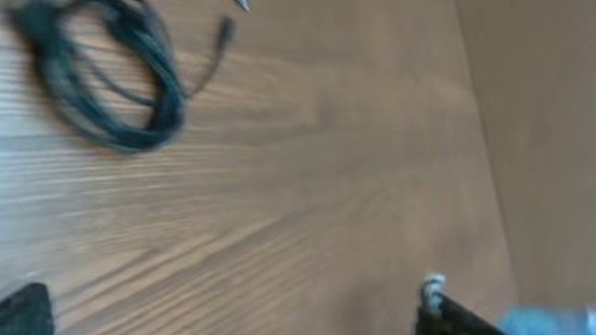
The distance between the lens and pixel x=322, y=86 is 558 millimetres.
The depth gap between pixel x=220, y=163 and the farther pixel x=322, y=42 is 157 millimetres.
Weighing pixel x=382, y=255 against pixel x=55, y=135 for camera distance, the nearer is pixel x=55, y=135.
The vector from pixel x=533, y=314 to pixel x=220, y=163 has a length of 805 millimetres.
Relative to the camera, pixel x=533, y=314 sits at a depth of 963 millimetres.
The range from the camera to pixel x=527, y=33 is 911 millimetres.
